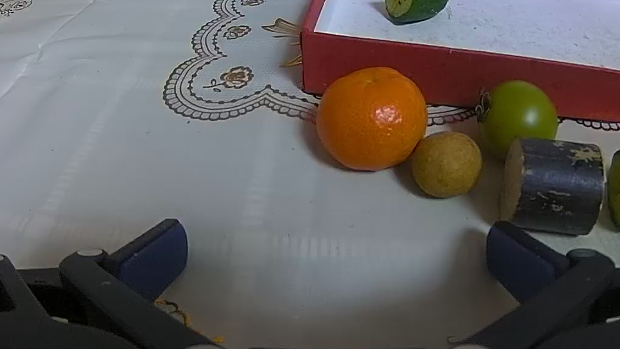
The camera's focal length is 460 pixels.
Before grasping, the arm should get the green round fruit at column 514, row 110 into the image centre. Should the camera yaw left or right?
right
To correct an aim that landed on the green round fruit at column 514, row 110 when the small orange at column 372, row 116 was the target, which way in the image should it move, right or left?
left
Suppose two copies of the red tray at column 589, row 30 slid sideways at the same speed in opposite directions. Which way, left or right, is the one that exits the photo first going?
right
